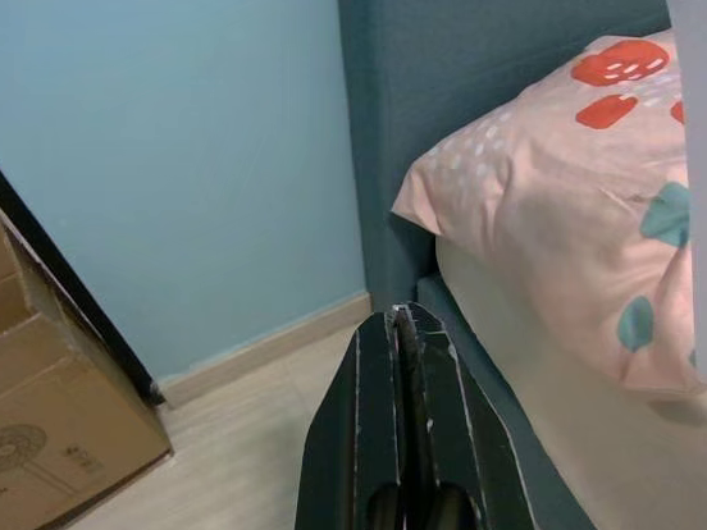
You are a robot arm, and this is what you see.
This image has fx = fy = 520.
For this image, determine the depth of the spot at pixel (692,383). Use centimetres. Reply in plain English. The distance from the camera to the spot at pixel (692,383) is 36.4 centimetres.
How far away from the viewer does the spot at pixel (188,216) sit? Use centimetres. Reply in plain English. The spot at pixel (188,216) appears at a camera distance of 69.1 centimetres.
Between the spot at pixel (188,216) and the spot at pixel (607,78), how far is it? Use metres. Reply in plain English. The straight-line distance between the spot at pixel (607,78) and the spot at pixel (188,216) is 0.512 metres.
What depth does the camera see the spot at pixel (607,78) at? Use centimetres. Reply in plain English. In this image, the depth of the spot at pixel (607,78) is roughly 52.2 centimetres.
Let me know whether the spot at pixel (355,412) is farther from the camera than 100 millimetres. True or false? false
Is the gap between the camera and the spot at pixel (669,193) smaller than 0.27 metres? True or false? false
